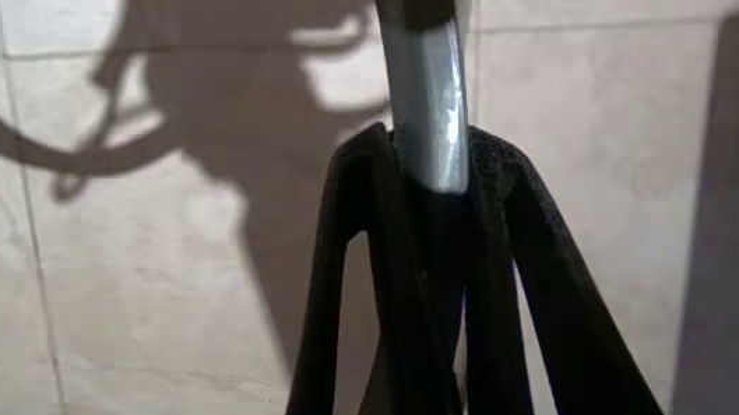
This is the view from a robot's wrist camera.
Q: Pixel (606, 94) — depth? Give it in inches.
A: 25.3 inches
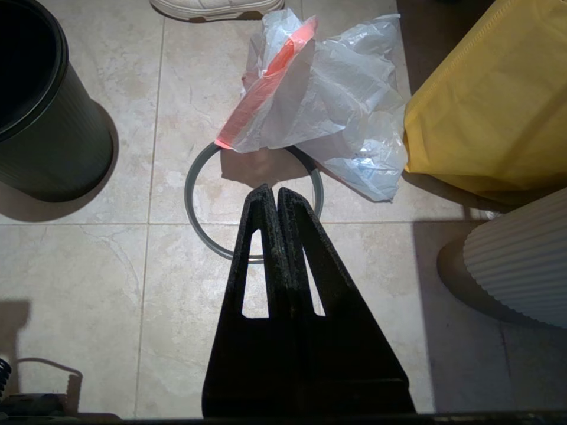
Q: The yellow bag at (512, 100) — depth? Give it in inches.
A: 20.0 inches
